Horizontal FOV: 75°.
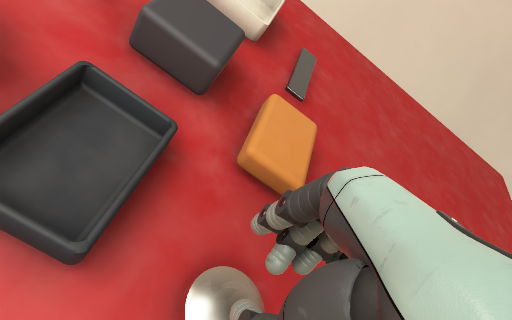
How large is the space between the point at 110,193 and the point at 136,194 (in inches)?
0.84

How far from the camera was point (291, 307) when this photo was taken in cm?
10.6

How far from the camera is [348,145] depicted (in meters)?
0.470

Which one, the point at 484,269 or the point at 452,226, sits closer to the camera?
the point at 484,269

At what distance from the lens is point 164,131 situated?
0.282 m

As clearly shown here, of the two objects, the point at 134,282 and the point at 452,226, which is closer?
the point at 452,226

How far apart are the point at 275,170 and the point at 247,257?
0.084m

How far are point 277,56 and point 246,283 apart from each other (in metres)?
0.353

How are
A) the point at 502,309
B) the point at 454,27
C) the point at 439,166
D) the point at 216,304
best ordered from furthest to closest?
the point at 454,27 > the point at 439,166 > the point at 216,304 > the point at 502,309

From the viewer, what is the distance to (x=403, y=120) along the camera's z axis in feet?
2.072

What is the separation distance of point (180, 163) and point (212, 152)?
0.125 ft

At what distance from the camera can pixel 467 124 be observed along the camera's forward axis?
2.963 ft

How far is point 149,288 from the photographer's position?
22.5 centimetres

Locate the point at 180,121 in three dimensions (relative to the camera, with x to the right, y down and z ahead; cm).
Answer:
(-7.2, -3.7, 31.9)

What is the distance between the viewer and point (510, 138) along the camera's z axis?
0.896 meters

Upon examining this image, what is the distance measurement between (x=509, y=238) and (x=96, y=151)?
0.710 m

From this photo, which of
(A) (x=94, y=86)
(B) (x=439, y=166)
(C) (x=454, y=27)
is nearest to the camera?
(A) (x=94, y=86)

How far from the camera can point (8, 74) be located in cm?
24.8

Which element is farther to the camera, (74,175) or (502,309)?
(74,175)

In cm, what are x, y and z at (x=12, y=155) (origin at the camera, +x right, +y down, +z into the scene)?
(-15.6, -0.3, 21.5)

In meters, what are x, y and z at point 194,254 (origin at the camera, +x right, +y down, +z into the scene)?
(-0.047, 0.072, 0.256)

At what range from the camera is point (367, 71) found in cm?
66.1

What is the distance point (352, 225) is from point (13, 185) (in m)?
0.206
